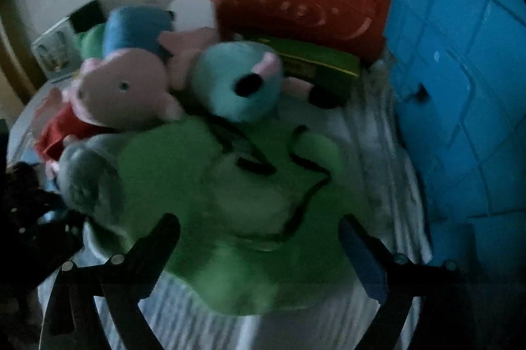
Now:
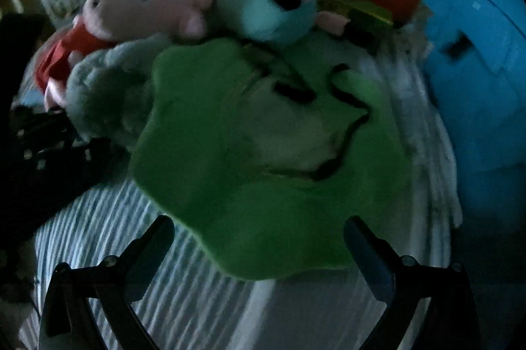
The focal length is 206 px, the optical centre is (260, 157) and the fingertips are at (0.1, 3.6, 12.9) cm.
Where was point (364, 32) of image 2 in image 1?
[329, 92]
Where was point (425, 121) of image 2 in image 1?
[390, 171]
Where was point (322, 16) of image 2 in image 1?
[287, 84]
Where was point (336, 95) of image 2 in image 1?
[297, 162]
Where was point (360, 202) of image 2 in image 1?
[321, 255]
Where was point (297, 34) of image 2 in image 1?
[261, 112]
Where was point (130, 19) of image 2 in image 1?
[112, 107]
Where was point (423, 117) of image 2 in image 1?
[388, 168]
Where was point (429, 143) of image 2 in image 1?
[394, 193]
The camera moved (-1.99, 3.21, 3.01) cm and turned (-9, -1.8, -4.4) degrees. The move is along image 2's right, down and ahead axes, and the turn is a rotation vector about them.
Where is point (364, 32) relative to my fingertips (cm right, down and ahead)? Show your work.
In image 1: (329, 92)
Lens distortion: too large to triangulate
Estimated depth ≈ 16.5 cm
Right of the camera ≈ 10.9 cm
Down from the camera ≈ -13.1 cm
From the fingertips = (right, down, depth) - fingertips = (10.9, -13.1, 16.5) - (0.1, 3.6, 12.9) = (10.8, -16.7, 3.6) cm
Would the fingertips close on that exact spot? no
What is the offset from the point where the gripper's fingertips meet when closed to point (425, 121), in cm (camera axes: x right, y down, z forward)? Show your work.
In image 1: (390, 171)
Lens distortion: too large to triangulate
Estimated depth ≈ 16.2 cm
Right of the camera ≈ 17.3 cm
Down from the camera ≈ -3.8 cm
From the fingertips = (right, down, depth) - fingertips = (17.3, -3.8, 16.2) - (0.1, 3.6, 12.9) = (17.2, -7.4, 3.3) cm
Would the fingertips close on that exact spot? no
